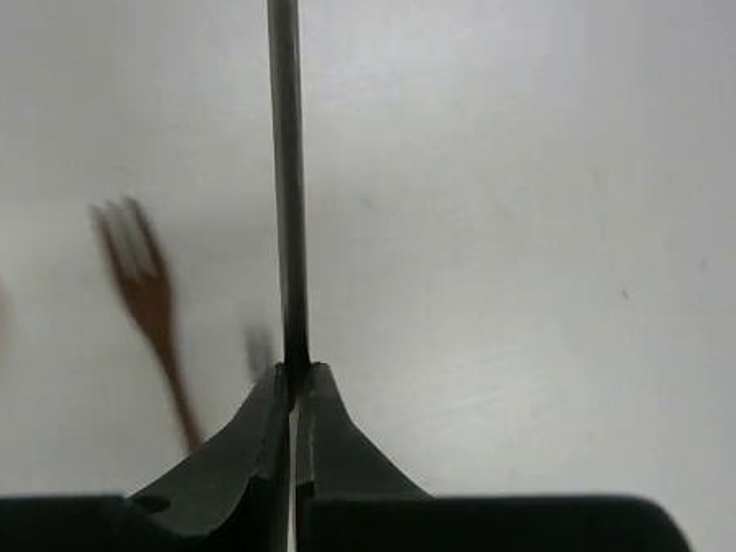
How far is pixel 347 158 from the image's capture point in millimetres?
265

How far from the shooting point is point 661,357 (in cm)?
30.3

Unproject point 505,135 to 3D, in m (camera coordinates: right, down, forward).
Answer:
(0.056, -0.057, 0.271)

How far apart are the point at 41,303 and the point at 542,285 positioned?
21.3cm

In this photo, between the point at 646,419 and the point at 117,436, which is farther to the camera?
the point at 646,419

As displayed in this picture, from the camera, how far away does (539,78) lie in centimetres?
26.8

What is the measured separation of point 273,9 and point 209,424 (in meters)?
0.174

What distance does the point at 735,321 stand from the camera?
30.4cm

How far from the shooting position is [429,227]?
0.905 ft

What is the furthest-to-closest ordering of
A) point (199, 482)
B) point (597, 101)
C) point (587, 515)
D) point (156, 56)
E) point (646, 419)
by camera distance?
point (646, 419)
point (597, 101)
point (156, 56)
point (199, 482)
point (587, 515)

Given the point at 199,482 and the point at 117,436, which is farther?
the point at 117,436

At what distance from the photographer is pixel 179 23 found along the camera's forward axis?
24.5 centimetres

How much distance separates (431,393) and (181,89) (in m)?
0.166

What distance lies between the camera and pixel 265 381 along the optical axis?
127mm

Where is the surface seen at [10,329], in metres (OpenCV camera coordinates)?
(-0.150, 0.022, 0.261)

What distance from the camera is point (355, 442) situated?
95 mm

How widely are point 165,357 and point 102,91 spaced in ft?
0.364

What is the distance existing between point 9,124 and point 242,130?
3.57 inches

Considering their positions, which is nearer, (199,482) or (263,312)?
(199,482)

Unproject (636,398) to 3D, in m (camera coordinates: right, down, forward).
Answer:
(0.124, 0.057, 0.307)

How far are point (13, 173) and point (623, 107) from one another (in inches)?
9.76

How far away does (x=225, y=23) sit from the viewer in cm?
24.7

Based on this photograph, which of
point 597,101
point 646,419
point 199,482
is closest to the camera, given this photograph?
point 199,482
